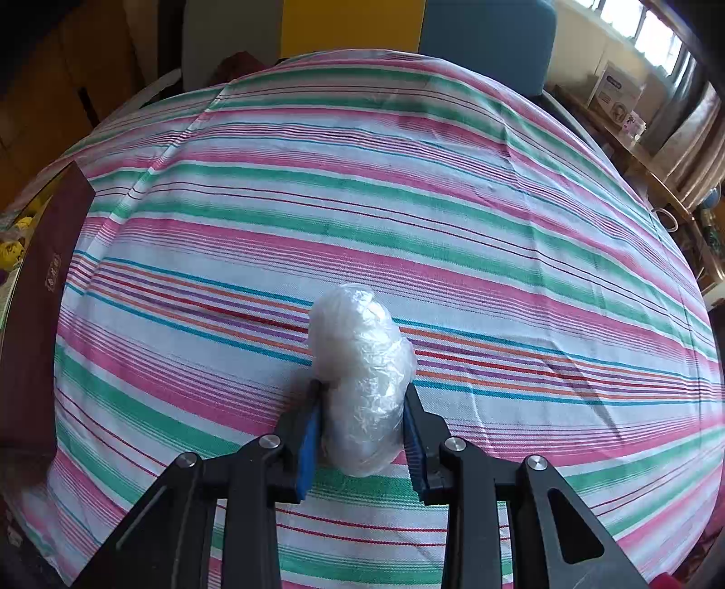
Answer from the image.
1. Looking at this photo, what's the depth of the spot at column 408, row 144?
roughly 21.4 cm
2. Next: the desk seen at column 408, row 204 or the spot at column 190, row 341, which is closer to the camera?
the spot at column 190, row 341
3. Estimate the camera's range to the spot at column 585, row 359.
roughly 14.3 cm
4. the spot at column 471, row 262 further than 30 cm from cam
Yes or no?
no
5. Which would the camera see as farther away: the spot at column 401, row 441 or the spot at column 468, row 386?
the spot at column 468, row 386
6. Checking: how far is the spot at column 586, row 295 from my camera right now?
roughly 16.7 cm
